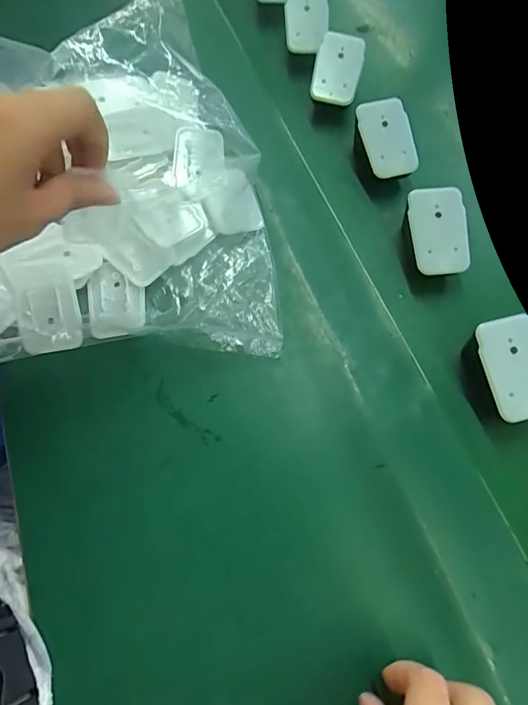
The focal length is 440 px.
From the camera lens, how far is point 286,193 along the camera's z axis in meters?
0.38

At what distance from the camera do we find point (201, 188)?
0.37 meters

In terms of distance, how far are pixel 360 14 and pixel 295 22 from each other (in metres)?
0.08

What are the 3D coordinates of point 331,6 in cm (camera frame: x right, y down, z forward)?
(6.4, -32.9, 42.2)

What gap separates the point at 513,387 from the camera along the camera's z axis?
0.30 metres

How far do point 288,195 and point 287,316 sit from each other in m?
0.12

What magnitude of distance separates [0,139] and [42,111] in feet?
0.07

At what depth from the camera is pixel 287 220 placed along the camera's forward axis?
37.4 centimetres

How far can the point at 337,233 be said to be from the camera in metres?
0.37

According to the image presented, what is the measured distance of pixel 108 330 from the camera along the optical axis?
33.6cm

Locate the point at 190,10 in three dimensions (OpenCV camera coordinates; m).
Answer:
(-0.090, -0.415, 0.539)

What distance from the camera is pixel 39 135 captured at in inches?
7.98

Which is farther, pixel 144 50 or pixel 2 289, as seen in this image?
pixel 144 50

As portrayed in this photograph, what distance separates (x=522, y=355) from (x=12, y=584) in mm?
365

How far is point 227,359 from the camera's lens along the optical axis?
1.051ft

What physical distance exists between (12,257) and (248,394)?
20.4 centimetres

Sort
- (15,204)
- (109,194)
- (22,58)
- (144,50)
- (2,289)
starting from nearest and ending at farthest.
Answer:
(15,204), (109,194), (2,289), (22,58), (144,50)

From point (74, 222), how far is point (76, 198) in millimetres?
114

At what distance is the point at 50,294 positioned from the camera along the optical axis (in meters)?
0.33

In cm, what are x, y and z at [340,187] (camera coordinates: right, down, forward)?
(7.2, -15.5, 41.6)

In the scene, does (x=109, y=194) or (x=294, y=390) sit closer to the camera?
(x=109, y=194)

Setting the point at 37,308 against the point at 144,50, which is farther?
the point at 144,50

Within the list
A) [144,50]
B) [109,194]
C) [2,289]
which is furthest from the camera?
[144,50]
